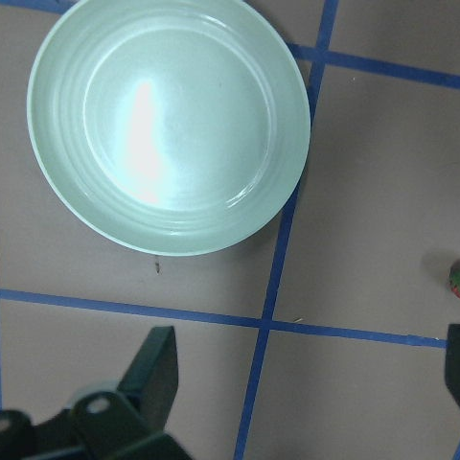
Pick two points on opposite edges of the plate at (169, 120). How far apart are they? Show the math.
Physical size ~ 19.4 cm
Edges: (29, 127), (310, 127)
Apparent size = 310 - 29 = 281 px
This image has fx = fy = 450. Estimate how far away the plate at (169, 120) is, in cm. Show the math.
Distance from the camera = focal length * physical size / apparent size = 450 * 19.4 / 281 = 31.1 cm
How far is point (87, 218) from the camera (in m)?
0.34
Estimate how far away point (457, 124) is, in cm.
35.3
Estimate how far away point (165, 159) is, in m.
0.34
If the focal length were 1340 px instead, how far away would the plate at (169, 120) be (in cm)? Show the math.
Distance from the camera = focal length * physical size / apparent size = 1340 * 19.4 / 281 = 92.5 cm
